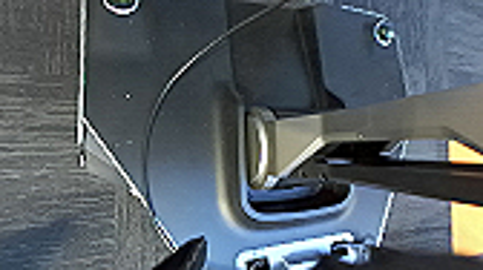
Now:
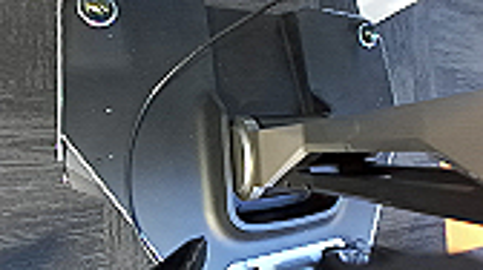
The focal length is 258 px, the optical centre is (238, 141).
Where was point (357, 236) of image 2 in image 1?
[367, 231]
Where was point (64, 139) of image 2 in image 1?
[84, 122]
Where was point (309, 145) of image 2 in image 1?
[328, 133]
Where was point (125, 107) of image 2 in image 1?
[143, 95]
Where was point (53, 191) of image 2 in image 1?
[68, 175]
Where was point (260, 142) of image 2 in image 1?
[276, 132]
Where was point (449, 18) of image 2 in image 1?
[466, 21]
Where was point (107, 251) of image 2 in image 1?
[117, 237]
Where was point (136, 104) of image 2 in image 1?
[154, 93]
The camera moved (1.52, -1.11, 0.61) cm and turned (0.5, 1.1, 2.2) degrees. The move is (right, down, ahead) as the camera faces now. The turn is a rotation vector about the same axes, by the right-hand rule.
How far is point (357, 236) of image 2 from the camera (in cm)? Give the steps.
Same point in image 1: (367, 231)
Lens distortion: small
Corrected for the turn = (367, 231) rotated by (-0.5, -1.1, -2.2) degrees = (365, 228)
Shift in x = 365 - 357 = 8 px, too small to triangulate
Estimated depth ≈ 47.9 cm
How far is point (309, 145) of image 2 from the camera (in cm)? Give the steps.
Same point in image 1: (328, 133)
Lens distortion: small
Corrected for the turn = (328, 133) rotated by (-0.5, -1.1, -2.2) degrees = (322, 132)
Shift in x = 322 - 309 = 13 px
Pixels from centre = 322 - 238 = 84 px
Depth = (focal length × move right - pixels from centre × move ahead) / shift = (258 × 1.52 - 84 × 0.61) / 13 = (392.16 - 51.24) / 13 = 340.92 / 13 = 26.2 cm
